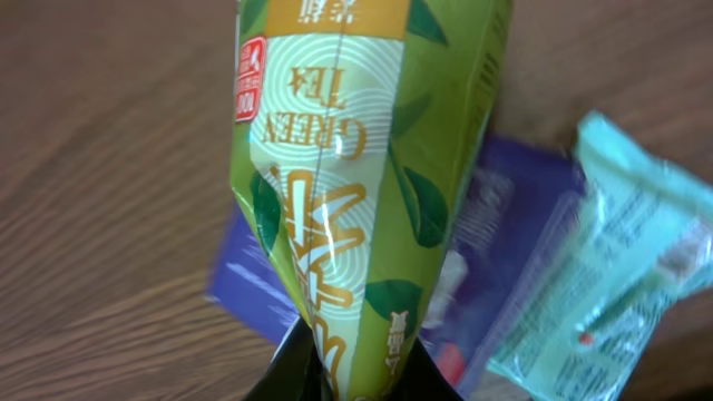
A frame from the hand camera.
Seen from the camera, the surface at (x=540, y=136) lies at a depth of 0.174 m.
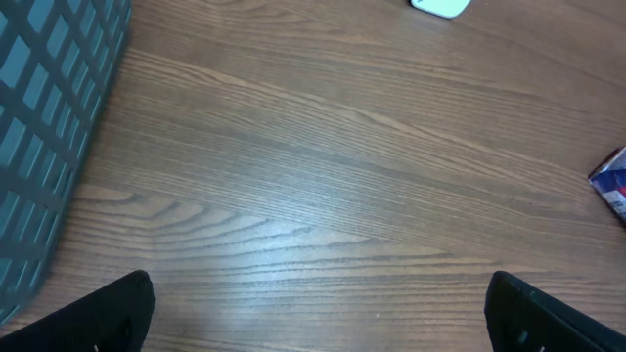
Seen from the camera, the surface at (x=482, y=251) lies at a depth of 0.401 m.
